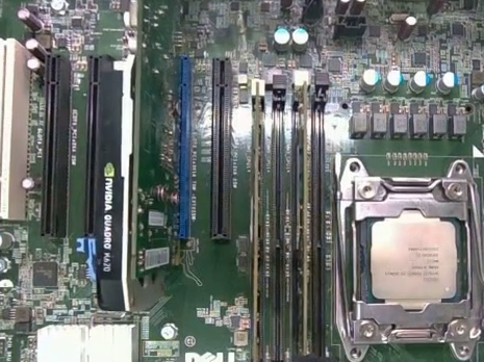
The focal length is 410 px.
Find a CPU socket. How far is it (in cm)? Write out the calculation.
Location: (408, 258)
Opposite edges: (335, 259), (483, 259)
Size in pixels = 483 - 335 = 148 px
Physical size ≈ 7.5 cm
Distance = focal length · physical size / size in pixels = 410 · 7.5 / 148 = 20.8 cm
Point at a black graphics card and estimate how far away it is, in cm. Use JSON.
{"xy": [110, 189], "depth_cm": 13.8}
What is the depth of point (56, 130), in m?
0.201
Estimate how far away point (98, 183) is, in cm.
13.8
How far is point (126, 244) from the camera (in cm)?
13.7
